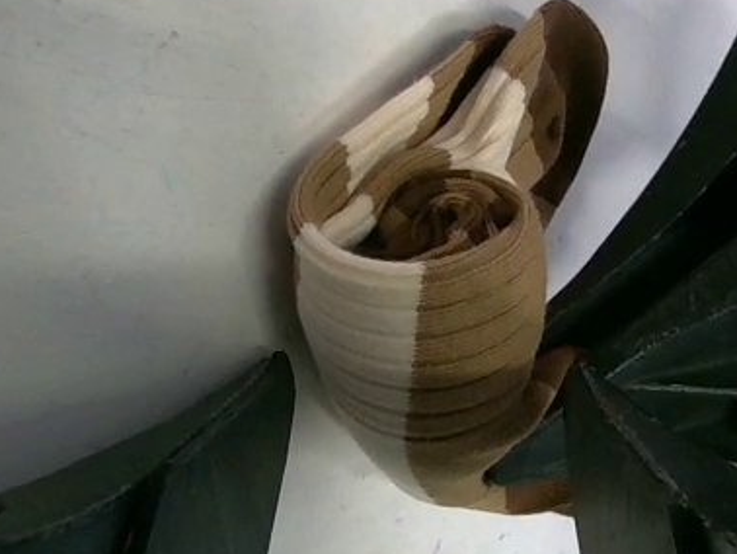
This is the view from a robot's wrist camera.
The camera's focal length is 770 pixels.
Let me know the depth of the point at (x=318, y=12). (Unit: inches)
5.7
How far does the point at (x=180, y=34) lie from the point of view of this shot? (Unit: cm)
12.1
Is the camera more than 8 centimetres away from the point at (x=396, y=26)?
Yes
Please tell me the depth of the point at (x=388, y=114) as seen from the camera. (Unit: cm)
15.6
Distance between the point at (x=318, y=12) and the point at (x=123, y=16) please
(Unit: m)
0.041
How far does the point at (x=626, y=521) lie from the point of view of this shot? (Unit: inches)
3.6
